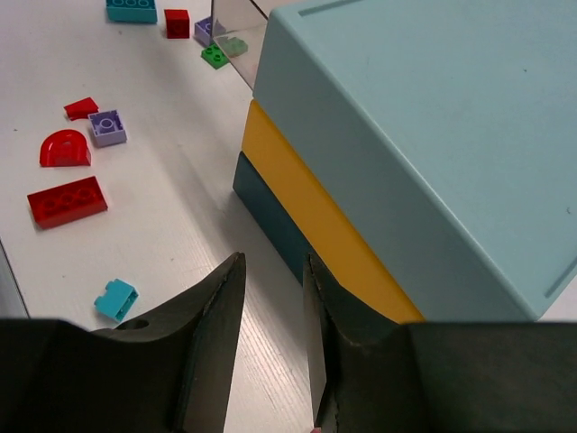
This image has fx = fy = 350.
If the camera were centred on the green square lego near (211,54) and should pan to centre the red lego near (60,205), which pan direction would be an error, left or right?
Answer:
right
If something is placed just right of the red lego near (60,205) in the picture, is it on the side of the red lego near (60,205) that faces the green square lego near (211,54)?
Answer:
yes
